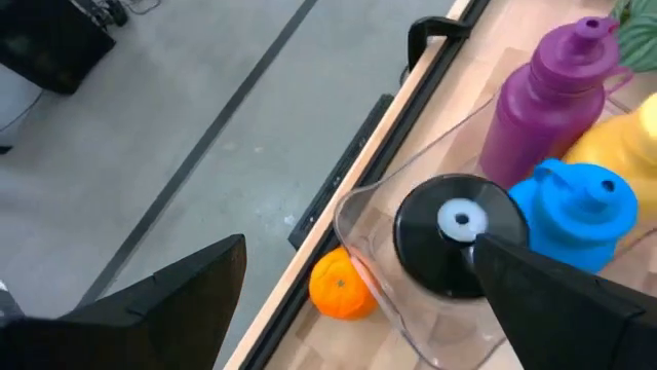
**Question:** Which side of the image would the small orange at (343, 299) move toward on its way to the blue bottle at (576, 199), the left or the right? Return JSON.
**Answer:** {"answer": "right"}

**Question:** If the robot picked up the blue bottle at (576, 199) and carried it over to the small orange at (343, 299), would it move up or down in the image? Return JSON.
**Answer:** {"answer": "down"}

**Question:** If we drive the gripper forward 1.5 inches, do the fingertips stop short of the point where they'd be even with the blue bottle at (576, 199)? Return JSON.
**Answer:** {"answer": true}

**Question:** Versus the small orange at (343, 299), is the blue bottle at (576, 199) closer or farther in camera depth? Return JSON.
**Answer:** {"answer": "closer"}

